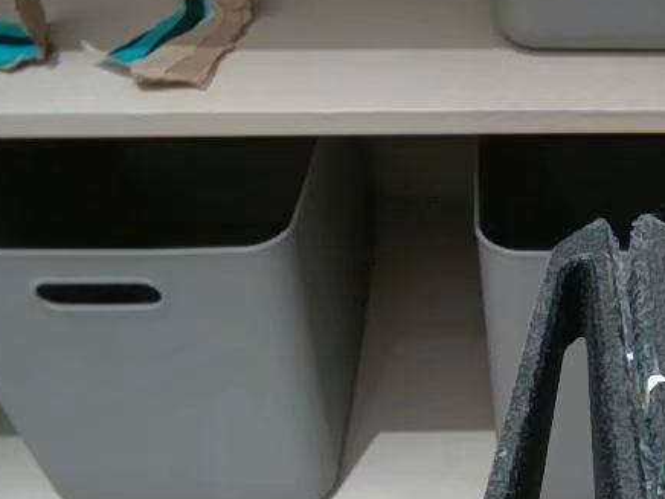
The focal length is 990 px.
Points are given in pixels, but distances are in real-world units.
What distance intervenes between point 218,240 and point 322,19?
13.84 inches

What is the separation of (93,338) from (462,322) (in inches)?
15.27

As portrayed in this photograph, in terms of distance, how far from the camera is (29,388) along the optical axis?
2.488 ft

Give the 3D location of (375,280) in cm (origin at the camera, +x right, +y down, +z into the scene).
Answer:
(4.7, 3.1, 102.7)

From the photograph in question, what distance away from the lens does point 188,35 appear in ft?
2.035

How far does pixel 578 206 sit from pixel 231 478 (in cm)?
36.0

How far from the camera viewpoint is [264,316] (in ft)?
2.235

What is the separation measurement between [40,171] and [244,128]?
327 millimetres

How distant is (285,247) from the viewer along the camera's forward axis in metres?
0.646

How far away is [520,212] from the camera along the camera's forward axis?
2.614ft

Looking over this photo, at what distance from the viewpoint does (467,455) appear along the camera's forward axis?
0.863 metres

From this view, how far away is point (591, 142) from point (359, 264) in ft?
0.825

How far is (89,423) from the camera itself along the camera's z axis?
782 millimetres

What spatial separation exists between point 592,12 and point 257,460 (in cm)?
44.1

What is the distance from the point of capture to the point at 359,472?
2.857 ft

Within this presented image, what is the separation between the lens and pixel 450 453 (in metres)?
0.869

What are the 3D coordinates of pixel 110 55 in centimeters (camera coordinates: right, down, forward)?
(-12.4, -11.2, 61.6)

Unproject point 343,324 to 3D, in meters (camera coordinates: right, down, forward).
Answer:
(0.012, 0.063, 0.848)
